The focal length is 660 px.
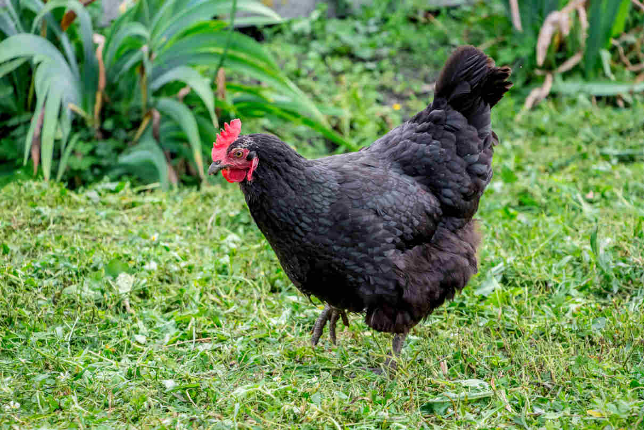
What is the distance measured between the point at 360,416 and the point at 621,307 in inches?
66.0

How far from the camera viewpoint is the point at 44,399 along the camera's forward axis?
8.57 ft

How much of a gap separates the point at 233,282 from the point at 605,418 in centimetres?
209

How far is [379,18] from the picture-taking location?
7.48m

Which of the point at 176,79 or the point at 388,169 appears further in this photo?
the point at 176,79

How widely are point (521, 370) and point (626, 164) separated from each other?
314cm

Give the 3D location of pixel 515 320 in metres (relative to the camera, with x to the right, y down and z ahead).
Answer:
(1.01, 0.55, 3.44)

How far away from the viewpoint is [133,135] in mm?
5133

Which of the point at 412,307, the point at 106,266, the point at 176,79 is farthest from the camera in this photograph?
the point at 176,79

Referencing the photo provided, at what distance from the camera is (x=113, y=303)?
11.3 ft

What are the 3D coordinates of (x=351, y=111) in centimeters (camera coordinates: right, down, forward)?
(27, -98, 627)

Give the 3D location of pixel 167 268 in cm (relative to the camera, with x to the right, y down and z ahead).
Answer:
(-88, 31, 377)

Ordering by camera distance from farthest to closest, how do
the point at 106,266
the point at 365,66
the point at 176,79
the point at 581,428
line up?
the point at 365,66 > the point at 176,79 > the point at 106,266 > the point at 581,428

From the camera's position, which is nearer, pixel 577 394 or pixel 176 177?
pixel 577 394

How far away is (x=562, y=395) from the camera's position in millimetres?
2785

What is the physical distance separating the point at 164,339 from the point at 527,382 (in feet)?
5.67

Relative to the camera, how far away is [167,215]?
4402 millimetres

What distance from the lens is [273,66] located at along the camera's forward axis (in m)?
5.05

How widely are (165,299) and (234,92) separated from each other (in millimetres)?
2322

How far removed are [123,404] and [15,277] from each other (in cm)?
115

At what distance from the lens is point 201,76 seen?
15.7 feet

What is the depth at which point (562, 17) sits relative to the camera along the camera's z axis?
624 cm

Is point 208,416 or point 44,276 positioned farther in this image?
point 44,276
